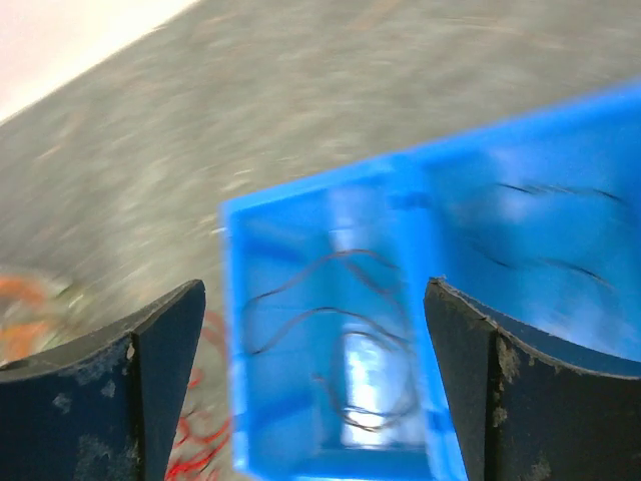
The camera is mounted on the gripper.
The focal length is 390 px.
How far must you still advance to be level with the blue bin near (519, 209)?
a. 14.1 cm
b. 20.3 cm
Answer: a
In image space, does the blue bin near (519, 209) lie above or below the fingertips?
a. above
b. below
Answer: a
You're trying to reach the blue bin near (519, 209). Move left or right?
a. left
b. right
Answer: b
